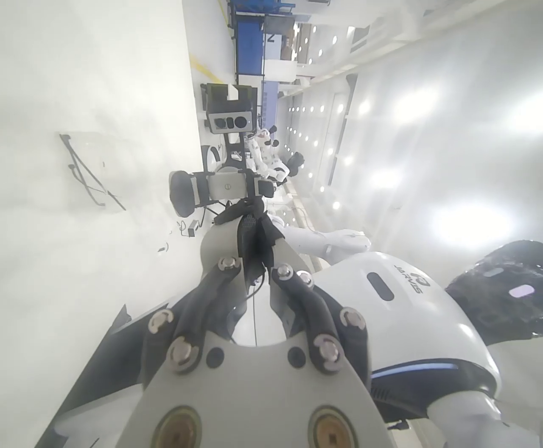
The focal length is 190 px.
### From the spot at pixel (x=428, y=196), how far is the spot at pixel (x=352, y=116)? Report lengths in m.
About 2.97 meters

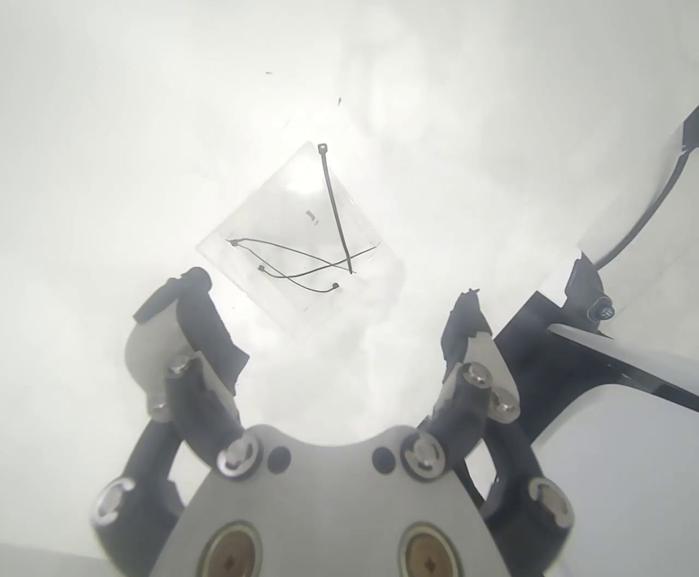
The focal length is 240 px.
### From the spot at pixel (x=276, y=242), how far is the spot at pixel (x=516, y=453)? Report lengths in m.
About 0.18 meters

